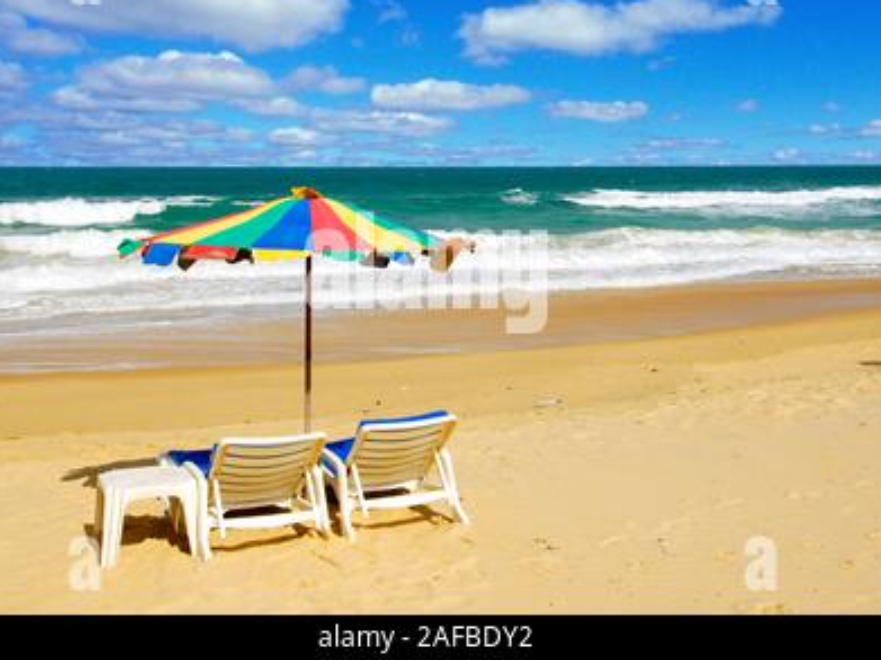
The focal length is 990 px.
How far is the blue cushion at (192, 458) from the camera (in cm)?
592.4
